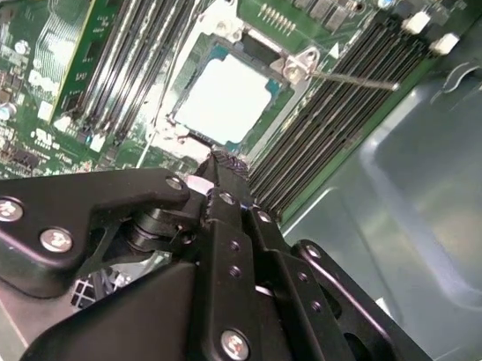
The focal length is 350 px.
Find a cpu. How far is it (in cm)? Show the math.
Location: (226, 99)
Opposite edges: (206, 136), (248, 66)
Span in the image = sqrt((248 - 206)^2 + (136 - 66)^2) = 82 px
Real span: about 4.9 cm
Depth = focal length * real span / span in the image = 350 * 4.9 / 82 = 20.9 cm
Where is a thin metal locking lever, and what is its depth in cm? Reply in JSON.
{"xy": [354, 79], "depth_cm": 20.4}
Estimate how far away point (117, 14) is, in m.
0.189
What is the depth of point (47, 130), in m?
0.237
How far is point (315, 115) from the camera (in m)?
0.218
